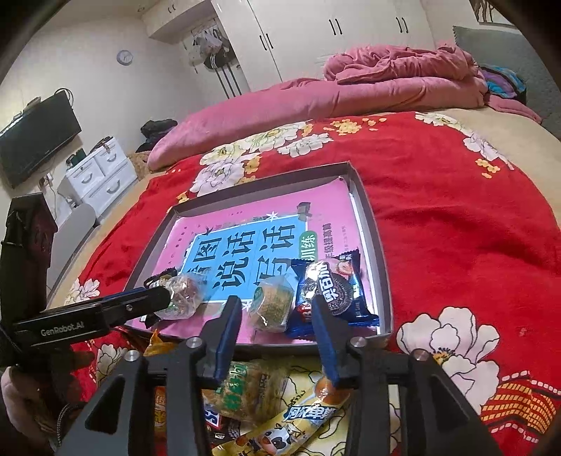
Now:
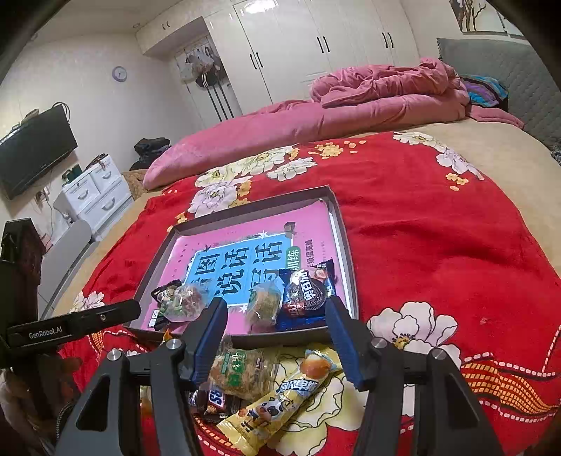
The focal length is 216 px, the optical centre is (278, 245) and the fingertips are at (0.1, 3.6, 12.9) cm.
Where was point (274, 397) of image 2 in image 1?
[281, 424]
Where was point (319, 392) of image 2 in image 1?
[337, 416]
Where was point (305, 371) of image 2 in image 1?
[321, 395]
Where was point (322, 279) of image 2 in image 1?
[346, 274]
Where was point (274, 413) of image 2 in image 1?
[280, 445]
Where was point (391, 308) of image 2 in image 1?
[428, 314]
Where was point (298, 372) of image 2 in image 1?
[313, 396]
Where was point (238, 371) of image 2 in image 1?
[236, 392]
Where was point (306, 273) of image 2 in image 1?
[326, 266]
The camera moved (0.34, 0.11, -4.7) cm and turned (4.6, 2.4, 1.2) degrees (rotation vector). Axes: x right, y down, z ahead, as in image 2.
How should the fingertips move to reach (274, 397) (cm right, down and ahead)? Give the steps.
In image 1: (281, 424)
Lens distortion: too large to triangulate
Depth ≈ 13.9 cm
Right of the camera ≈ -0.3 cm
Down from the camera ≈ 11.9 cm
From the fingertips = (right, down, depth) − fingertips = (-0.3, 11.9, 13.9) − (0.1, 3.6, 12.9) = (-0.4, 8.3, 1.0) cm
Between the fingers? no
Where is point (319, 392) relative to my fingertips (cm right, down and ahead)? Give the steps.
In image 1: (337, 416)
Lens distortion: too large to triangulate
Depth ≈ 14.6 cm
Right of the camera ≈ 3.5 cm
Down from the camera ≈ 12.1 cm
From the fingertips = (right, down, depth) − fingertips = (3.5, 12.1, 14.6) − (0.1, 3.6, 12.9) = (3.4, 8.5, 1.7) cm
Between the fingers? no
